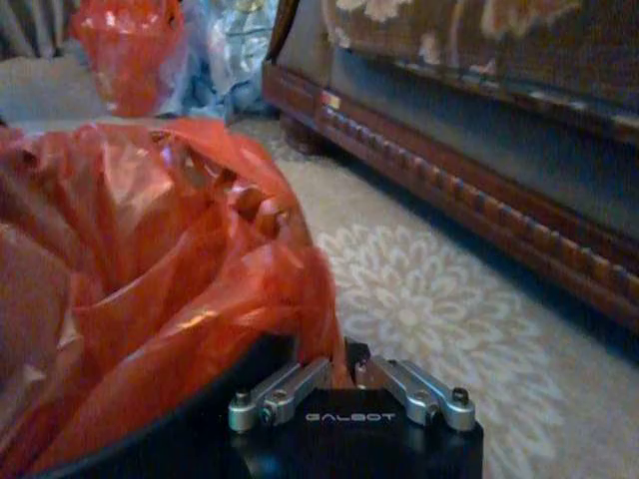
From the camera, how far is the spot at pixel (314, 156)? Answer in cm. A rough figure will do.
About 93 cm.
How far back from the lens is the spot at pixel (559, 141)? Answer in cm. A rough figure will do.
Close to 46 cm.
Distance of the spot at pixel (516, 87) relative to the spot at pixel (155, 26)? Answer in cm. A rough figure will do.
93 cm or so.
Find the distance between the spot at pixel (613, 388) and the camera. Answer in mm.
It's roughly 470 mm from the lens.
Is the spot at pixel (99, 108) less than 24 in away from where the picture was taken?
nope
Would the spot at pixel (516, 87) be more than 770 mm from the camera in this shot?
nope
